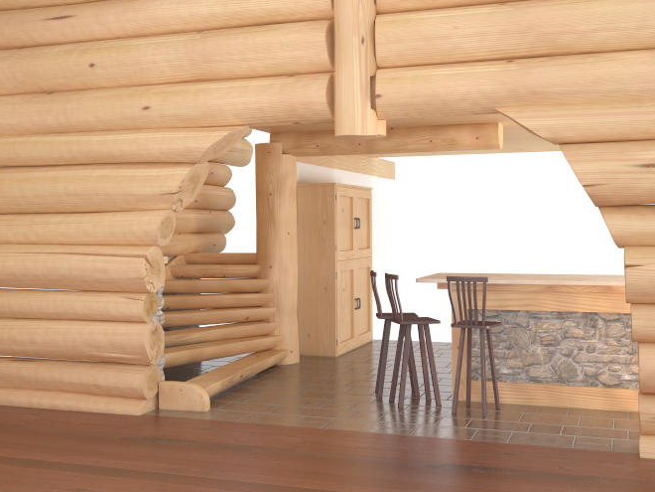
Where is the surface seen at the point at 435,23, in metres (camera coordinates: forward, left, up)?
(7.45, -0.91, 1.88)

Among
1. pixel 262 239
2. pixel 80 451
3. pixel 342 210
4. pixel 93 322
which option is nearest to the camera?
pixel 80 451

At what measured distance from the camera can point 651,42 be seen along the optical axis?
23.0 feet

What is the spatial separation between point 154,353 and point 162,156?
1909 millimetres

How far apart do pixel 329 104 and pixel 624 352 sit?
378 centimetres

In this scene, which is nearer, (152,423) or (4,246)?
(152,423)

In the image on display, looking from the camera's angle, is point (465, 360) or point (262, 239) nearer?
point (465, 360)

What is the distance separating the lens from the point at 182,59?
27.1 feet

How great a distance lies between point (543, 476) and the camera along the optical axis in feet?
21.0

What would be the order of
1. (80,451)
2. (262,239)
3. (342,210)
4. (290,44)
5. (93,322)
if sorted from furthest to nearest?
(342,210), (262,239), (93,322), (290,44), (80,451)

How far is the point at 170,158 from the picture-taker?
8394mm

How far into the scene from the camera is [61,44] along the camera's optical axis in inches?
350

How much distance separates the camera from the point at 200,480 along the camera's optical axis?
6281 mm

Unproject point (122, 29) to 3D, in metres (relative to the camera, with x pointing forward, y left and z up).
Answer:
(8.55, 2.02, 2.13)

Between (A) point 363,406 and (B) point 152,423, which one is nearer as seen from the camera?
(B) point 152,423

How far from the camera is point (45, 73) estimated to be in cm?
875

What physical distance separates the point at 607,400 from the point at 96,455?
4880 millimetres

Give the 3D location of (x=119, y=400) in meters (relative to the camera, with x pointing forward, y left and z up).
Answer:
(8.59, 2.04, -1.51)

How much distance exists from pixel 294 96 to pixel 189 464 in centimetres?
331

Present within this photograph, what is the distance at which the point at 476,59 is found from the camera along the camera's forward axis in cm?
749

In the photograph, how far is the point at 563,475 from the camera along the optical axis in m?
6.43

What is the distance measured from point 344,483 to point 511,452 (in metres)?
1.58

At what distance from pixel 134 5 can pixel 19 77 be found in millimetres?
1465
